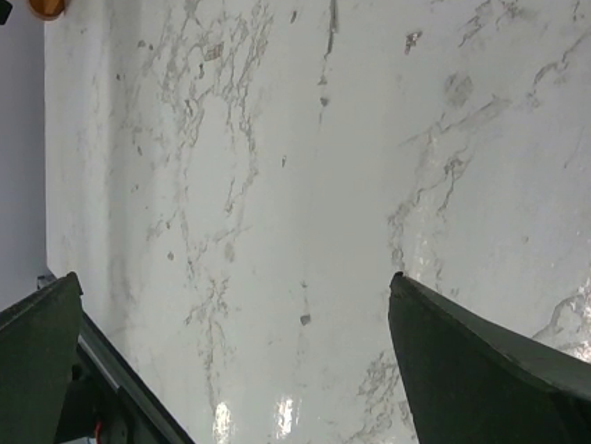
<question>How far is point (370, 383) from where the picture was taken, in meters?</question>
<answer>0.270 meters.</answer>
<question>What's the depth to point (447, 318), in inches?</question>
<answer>4.4 inches.</answer>
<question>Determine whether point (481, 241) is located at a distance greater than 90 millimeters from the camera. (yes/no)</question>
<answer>Yes.</answer>
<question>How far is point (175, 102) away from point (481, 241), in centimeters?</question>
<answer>27.3 centimeters.</answer>
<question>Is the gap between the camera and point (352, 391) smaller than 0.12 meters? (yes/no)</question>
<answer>No.</answer>
